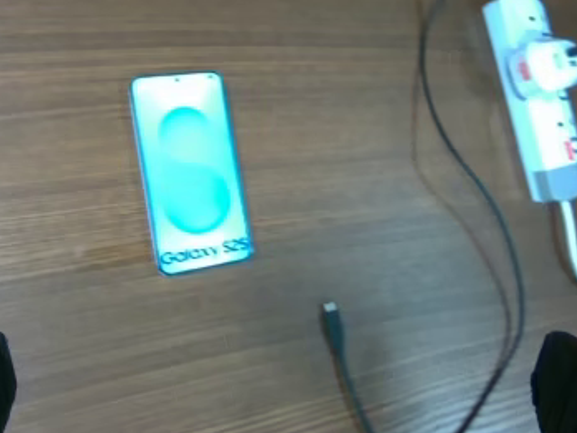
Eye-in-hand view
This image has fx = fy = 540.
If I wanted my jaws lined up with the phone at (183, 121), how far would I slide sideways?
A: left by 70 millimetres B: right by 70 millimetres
A: left by 70 millimetres
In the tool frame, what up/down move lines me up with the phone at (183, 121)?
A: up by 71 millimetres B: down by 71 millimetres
B: down by 71 millimetres
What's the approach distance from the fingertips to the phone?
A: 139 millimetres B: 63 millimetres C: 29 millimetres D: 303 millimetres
D: 303 millimetres
